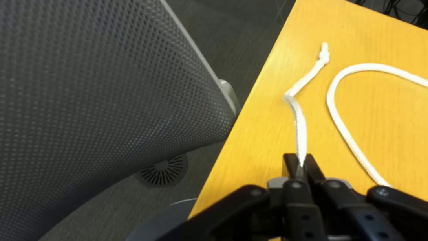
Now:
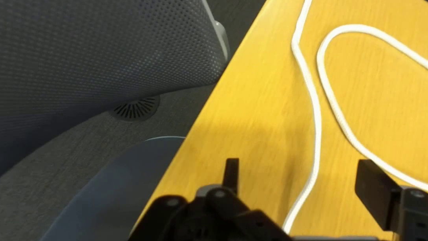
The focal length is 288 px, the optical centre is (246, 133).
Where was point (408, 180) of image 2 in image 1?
out of view
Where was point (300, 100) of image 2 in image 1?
[316, 145]
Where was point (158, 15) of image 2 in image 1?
[161, 80]
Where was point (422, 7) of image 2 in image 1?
out of view
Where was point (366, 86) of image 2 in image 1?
[385, 123]
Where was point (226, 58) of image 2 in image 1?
[235, 113]
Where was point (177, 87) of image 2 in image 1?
[189, 147]
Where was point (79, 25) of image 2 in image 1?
[86, 99]
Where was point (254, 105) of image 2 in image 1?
[268, 156]
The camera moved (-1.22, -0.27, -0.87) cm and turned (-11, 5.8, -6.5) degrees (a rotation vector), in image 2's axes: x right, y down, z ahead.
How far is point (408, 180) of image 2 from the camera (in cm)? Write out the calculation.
Match in image 1: out of view, so can't triangulate
Estimated depth ≈ 25.4 cm
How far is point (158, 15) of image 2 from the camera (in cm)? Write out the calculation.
Match in image 1: (161, 80)
Lens distortion: small
Corrected for the turn = (161, 80) rotated by (11, -5.8, 6.5) degrees = (132, 5)
Disparity in x = 132 − 158 = -26 px
Pixels from centre = 132 − 246 = -114 px
Depth = (focal length × move right − pixels from centre × move ahead) / disparity = (288 × (-1.22) − (-114) × (-0.87)) / (-26) = (-351.36 − 99.18) / (-26) = -450.54 / (-26) = 17.3 cm
